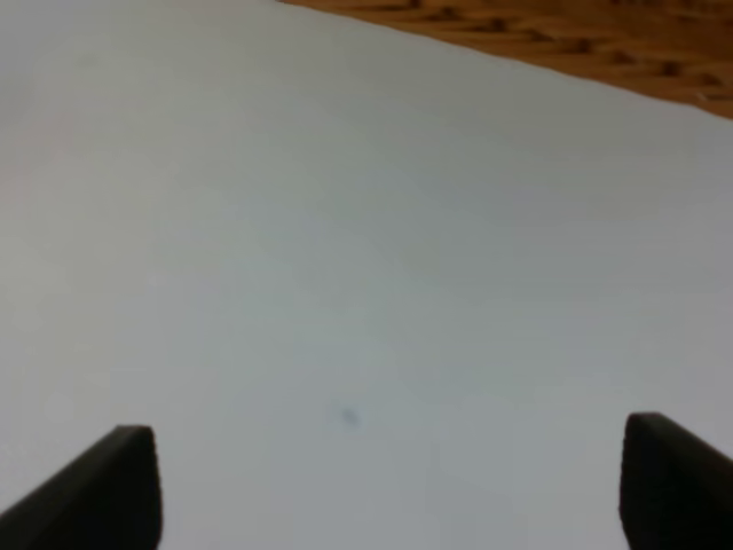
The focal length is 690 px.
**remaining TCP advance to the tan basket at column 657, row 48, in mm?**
138

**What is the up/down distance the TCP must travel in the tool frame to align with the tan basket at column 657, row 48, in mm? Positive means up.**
57

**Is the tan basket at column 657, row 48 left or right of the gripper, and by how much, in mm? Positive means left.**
-91

